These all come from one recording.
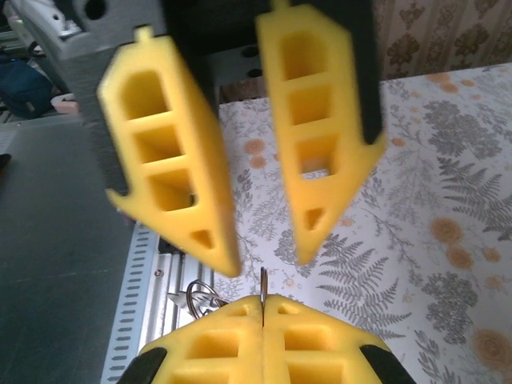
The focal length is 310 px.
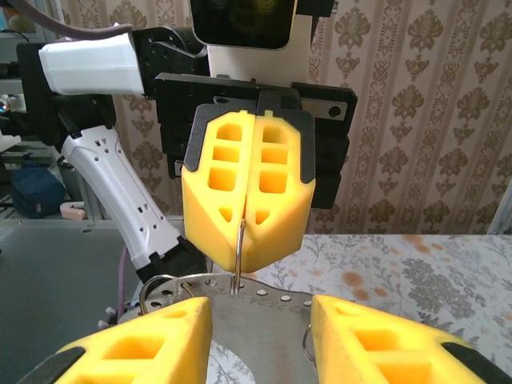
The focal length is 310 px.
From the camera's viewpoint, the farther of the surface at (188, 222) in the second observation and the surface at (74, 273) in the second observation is the surface at (74, 273) in the second observation.
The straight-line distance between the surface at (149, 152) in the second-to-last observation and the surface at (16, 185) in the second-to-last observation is 0.669 m.
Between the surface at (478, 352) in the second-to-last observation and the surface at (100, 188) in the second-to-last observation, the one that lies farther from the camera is the surface at (100, 188) in the second-to-last observation.
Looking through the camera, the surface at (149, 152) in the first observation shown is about 0.081 m away.
